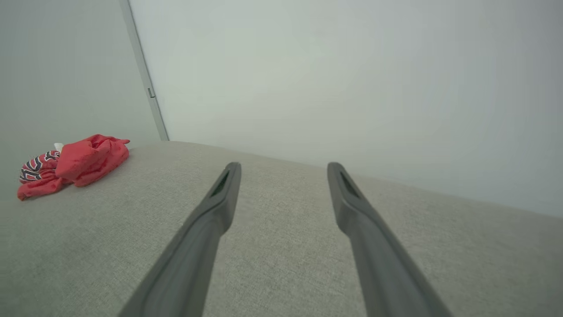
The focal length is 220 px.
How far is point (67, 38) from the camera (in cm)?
58.4
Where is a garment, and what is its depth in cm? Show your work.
Position in the image: (89, 157)
Edges: (65, 144), (79, 186)
Span in the image = √((79 - 65)² + (186 - 144)²) = 44 px
Actual span ≈ 8.2 cm
Distance from the camera = focal length × actual span / span in the image = 220 × 8.2 / 44 = 41.0 cm
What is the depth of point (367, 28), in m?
0.44
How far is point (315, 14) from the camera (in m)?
0.48
